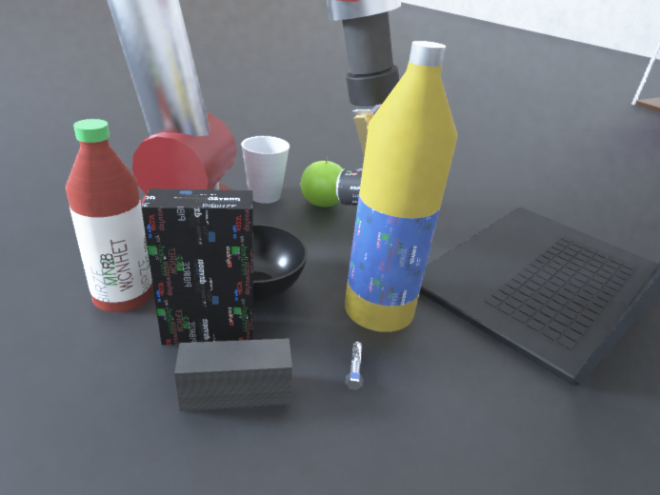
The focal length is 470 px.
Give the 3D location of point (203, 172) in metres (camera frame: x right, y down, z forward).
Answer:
(-0.169, -0.100, 0.619)

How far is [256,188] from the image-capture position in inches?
30.50

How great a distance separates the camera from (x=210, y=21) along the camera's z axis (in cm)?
237.6

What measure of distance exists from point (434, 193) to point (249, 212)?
18.3 cm

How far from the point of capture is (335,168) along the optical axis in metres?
0.765

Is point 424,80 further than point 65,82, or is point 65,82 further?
point 65,82

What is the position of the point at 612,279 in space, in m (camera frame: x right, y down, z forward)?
(0.402, 0.045, 0.667)

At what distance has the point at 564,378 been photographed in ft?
1.675

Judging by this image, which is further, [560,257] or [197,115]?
[560,257]

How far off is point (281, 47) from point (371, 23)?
158.6 cm

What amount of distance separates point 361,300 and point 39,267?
16.36 inches

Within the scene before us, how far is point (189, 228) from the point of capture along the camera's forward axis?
42.8cm

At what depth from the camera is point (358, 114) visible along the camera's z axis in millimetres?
557

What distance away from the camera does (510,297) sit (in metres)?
0.609

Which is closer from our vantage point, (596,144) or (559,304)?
(559,304)

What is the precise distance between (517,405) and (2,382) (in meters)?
0.508

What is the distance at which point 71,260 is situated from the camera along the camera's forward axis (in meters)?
0.614
